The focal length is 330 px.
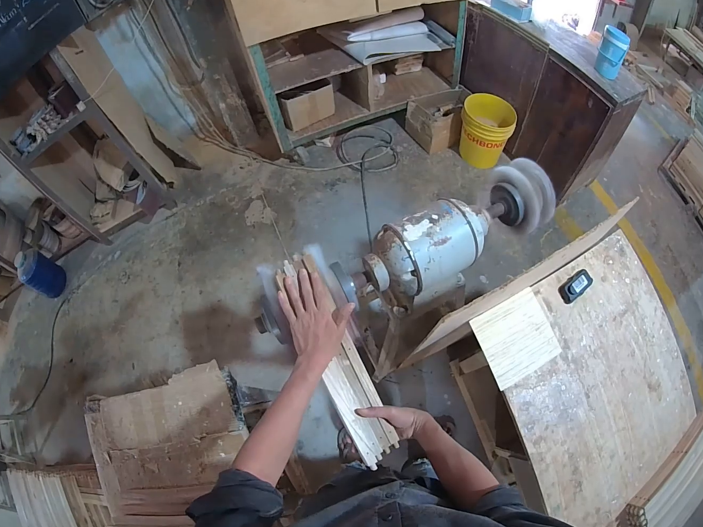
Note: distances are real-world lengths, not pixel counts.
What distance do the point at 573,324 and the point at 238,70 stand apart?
1.916 metres

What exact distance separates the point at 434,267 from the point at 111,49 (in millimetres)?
2123

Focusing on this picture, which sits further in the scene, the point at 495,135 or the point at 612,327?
the point at 495,135

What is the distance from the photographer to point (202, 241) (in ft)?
5.723

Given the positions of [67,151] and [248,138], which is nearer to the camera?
[67,151]

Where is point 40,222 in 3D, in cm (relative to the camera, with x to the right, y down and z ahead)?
(-215.4, -23.9, 148.3)

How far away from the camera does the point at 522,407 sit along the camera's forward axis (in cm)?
59.5

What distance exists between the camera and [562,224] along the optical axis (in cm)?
168.7

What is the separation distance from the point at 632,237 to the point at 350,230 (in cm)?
208.2

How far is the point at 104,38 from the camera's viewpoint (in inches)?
45.30

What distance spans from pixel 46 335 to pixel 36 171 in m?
1.151

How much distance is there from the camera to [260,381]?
4.617 feet

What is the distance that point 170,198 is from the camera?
1764 millimetres

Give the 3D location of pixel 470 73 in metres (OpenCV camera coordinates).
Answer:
(0.782, -1.184, 1.718)

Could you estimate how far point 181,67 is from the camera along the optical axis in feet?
5.052

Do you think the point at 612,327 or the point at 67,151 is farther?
the point at 67,151

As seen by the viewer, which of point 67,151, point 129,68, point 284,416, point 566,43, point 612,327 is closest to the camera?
point 284,416

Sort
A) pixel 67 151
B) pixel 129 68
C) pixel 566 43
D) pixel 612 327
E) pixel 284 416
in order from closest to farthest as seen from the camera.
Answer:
pixel 284 416 < pixel 612 327 < pixel 566 43 < pixel 67 151 < pixel 129 68

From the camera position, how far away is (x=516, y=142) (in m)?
1.713

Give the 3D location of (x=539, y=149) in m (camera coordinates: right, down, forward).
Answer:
(1.100, -0.627, 1.569)

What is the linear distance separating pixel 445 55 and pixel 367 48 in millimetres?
616

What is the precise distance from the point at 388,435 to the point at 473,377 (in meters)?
0.762

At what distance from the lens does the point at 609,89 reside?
38.29 inches
